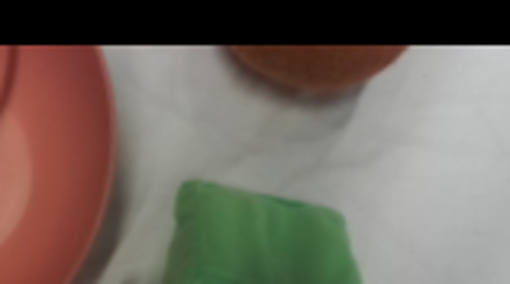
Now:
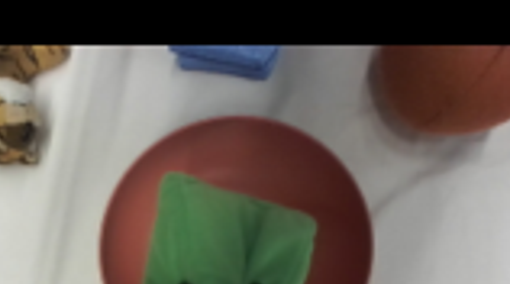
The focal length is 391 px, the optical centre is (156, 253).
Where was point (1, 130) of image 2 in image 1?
out of view
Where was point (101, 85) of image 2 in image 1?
out of view
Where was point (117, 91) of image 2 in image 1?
out of view
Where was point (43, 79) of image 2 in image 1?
out of view
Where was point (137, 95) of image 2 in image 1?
out of view
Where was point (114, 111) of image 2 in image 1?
out of view
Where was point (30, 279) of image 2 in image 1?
out of view
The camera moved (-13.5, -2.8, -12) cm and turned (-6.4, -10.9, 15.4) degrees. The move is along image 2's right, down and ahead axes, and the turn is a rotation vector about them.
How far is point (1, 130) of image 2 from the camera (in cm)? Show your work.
Same point in image 1: out of view, so can't triangulate
Estimated depth ~ 27.4 cm
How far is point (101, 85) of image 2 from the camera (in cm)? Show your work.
Same point in image 1: out of view, so can't triangulate
Estimated depth ~ 31.2 cm
